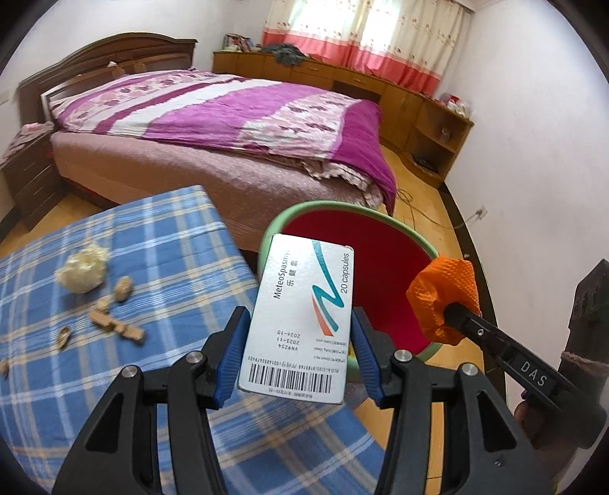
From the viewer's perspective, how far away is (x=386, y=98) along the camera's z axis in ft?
7.12

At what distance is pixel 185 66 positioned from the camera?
5.800 feet

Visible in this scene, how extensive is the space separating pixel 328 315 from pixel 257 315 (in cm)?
3.5

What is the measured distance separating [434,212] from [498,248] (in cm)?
72.7

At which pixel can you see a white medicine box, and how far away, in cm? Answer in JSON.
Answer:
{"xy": [301, 316], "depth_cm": 11.1}

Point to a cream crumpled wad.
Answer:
[81, 269]

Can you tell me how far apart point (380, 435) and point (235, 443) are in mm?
660

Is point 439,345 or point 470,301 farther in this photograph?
point 439,345

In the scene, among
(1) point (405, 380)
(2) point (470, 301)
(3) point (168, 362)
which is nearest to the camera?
(1) point (405, 380)

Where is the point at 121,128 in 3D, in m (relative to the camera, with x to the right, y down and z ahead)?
(-0.794, -0.542, 0.688)

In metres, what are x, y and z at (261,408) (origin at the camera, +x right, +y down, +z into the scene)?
(-0.034, 0.134, 0.166)

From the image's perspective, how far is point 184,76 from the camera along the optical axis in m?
1.48

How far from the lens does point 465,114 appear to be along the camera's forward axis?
1523 mm

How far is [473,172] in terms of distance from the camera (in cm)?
143.7

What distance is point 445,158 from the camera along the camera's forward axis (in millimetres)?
1934

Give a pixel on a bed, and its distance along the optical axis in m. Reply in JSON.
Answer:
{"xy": [228, 126], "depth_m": 0.651}

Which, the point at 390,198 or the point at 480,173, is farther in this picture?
the point at 480,173

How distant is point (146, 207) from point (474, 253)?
1.69 meters

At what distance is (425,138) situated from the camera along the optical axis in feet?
6.77

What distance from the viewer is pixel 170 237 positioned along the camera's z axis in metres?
0.27

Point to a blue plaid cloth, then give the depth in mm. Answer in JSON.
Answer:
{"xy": [152, 267], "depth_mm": 236}
